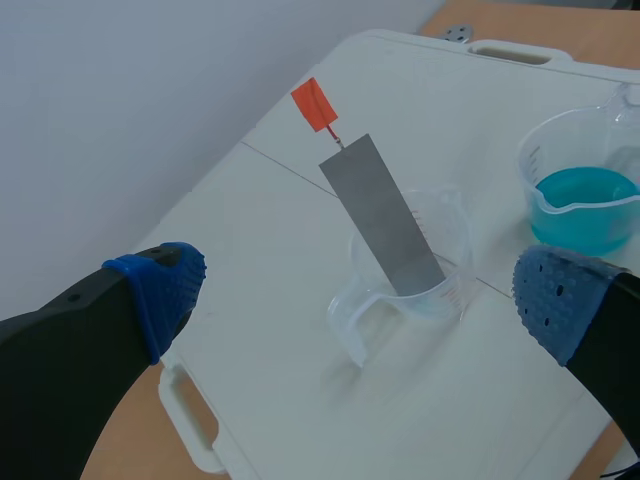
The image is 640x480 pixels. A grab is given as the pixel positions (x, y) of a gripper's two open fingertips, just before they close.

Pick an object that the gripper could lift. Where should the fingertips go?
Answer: [[300, 132], [346, 115]]

